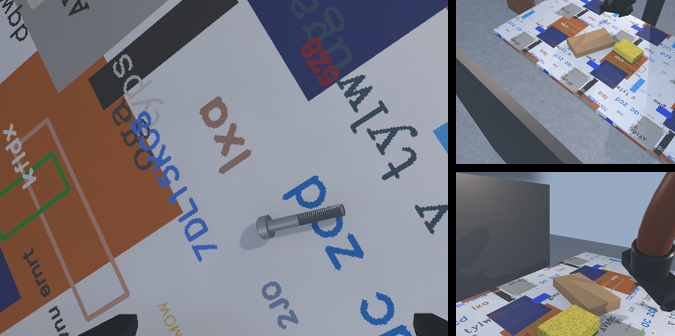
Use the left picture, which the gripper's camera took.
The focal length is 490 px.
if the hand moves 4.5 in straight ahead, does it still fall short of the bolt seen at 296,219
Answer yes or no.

No.

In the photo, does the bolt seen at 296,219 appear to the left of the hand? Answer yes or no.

No.

